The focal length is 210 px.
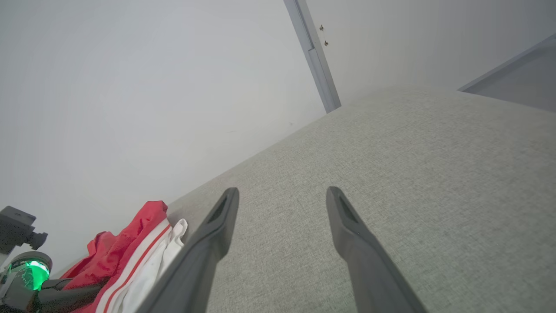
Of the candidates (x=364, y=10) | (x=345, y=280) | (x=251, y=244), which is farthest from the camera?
(x=364, y=10)

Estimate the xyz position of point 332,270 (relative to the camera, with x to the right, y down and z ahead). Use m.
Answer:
(0.045, 0.093, 0.173)

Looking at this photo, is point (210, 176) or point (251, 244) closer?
point (251, 244)

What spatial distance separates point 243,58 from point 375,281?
47.5cm

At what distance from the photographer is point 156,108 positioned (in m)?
0.449

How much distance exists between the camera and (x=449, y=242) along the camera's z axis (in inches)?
5.79

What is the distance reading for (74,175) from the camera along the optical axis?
0.455m

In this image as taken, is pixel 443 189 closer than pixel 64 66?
Yes

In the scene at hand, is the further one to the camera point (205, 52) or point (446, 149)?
point (205, 52)

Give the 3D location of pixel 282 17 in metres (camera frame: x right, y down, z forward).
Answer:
(0.012, -0.291, 0.446)

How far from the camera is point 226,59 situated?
450 mm

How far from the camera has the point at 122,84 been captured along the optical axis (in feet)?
1.368

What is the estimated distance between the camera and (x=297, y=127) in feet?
1.769

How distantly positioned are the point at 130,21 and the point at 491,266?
22.54 inches

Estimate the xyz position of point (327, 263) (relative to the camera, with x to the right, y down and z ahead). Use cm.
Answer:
(4.3, 9.0, 17.8)

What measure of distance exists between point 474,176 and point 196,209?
340 millimetres

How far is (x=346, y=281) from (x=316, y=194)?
9.3 cm

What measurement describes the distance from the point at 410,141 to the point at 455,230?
11.5cm

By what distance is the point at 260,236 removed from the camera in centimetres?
23.2

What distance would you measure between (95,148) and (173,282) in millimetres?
524

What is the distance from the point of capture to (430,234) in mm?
157

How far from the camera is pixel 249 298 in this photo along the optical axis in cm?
18.7

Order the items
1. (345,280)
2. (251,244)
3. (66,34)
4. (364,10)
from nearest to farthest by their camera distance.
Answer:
(345,280)
(251,244)
(66,34)
(364,10)
